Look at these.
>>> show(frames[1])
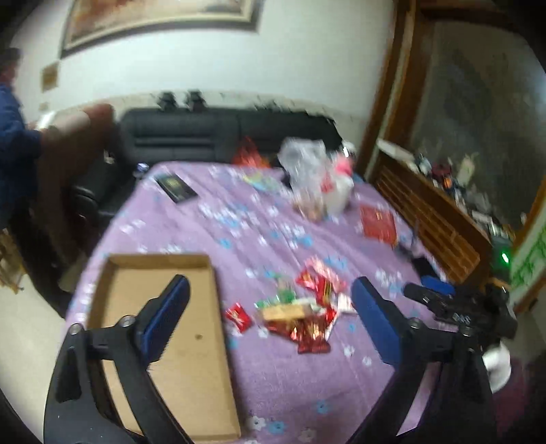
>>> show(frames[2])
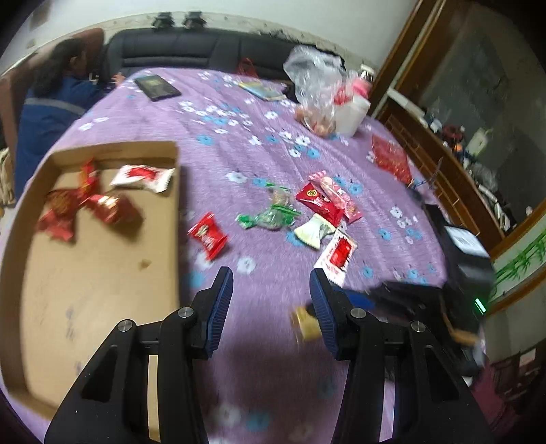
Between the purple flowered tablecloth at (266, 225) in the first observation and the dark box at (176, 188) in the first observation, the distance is 29.0 cm.
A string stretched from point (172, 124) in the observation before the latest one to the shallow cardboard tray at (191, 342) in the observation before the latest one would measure 144.5 cm.
